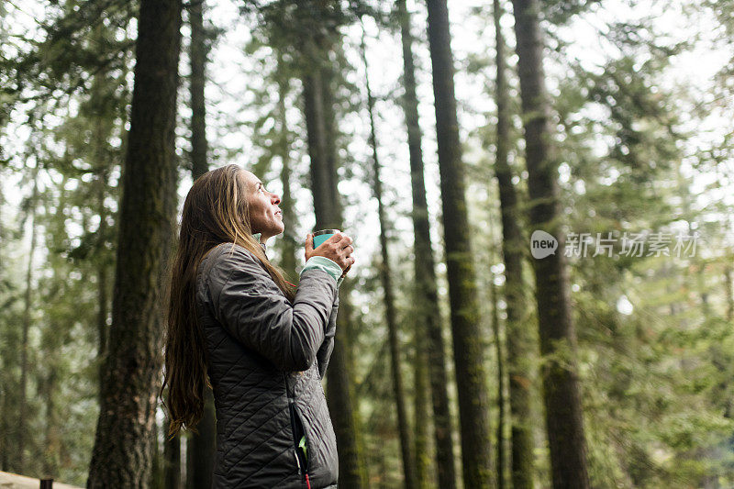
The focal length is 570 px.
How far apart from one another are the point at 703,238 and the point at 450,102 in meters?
4.26

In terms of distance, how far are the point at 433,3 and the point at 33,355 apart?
1400 centimetres

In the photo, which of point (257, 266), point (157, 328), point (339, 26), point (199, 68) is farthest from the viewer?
point (199, 68)

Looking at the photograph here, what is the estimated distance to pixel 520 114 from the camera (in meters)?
7.40

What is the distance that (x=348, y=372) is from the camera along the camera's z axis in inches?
399

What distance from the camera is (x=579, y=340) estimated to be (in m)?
8.21

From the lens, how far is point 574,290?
341 inches

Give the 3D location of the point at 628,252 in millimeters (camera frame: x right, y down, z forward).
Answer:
(3696, 116, 7996)

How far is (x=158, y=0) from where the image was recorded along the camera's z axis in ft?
18.8

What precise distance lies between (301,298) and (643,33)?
7.46 m

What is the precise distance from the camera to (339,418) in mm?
9836

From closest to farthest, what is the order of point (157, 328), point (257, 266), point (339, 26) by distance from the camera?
1. point (257, 266)
2. point (157, 328)
3. point (339, 26)

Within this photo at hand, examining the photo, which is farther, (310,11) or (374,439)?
(374,439)

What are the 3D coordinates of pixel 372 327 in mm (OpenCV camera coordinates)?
(131, 2138, 14672)

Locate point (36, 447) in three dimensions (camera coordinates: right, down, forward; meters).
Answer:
(-8.94, 5.48, 15.32)

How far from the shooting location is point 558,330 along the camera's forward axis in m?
6.95

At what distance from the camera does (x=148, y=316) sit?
5.18 meters

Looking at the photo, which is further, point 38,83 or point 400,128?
point 400,128

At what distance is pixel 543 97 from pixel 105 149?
5.93 meters

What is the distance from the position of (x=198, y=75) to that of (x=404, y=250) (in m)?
9.50

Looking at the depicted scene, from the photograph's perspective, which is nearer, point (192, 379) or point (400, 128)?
point (192, 379)

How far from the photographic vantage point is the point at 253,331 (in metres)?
1.97

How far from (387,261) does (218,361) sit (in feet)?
33.1
